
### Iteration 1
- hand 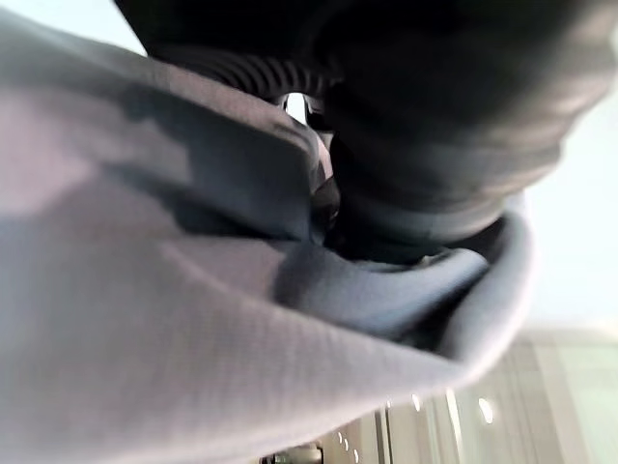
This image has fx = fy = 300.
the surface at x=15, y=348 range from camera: 6.3 centimeters

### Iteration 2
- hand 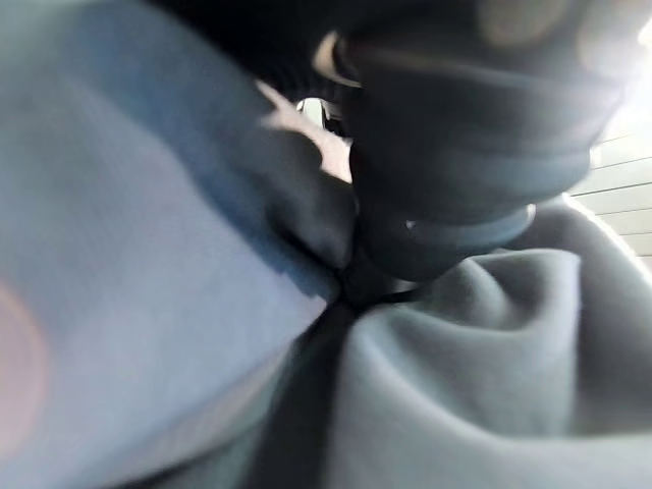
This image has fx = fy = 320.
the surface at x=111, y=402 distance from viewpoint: 5.8 centimeters
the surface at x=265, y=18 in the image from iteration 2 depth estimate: 7.2 centimeters
